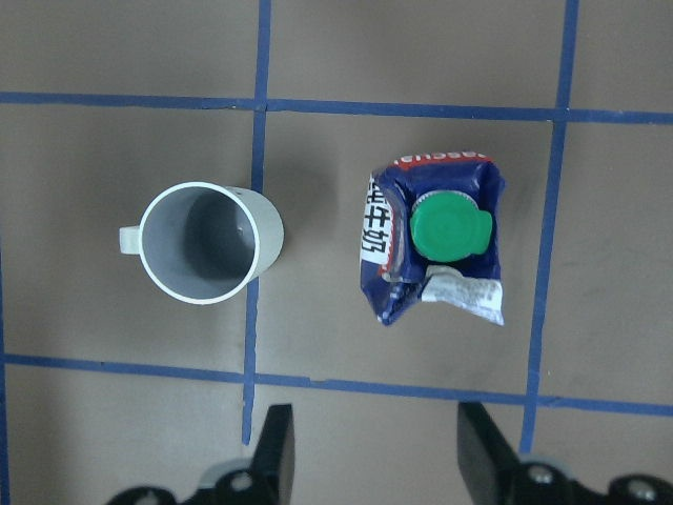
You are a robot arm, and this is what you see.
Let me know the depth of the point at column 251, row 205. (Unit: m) 0.342 meters
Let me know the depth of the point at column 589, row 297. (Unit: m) 0.401 meters
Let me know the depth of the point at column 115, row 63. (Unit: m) 0.411 meters
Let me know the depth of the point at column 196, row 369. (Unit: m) 0.438 meters
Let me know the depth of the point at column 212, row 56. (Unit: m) 0.403 meters
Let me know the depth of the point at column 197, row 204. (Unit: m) 0.390 meters
